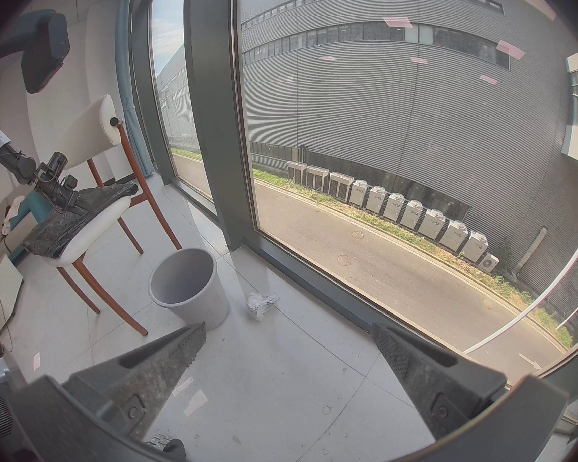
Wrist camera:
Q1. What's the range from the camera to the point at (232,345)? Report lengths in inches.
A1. 19.9in

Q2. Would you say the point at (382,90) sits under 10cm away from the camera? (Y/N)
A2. N

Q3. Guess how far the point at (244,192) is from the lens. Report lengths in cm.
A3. 75.9cm

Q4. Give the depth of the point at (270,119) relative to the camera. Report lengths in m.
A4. 0.520m

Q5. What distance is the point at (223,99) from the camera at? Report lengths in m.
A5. 0.507m

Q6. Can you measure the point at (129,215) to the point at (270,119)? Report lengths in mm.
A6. 1519mm

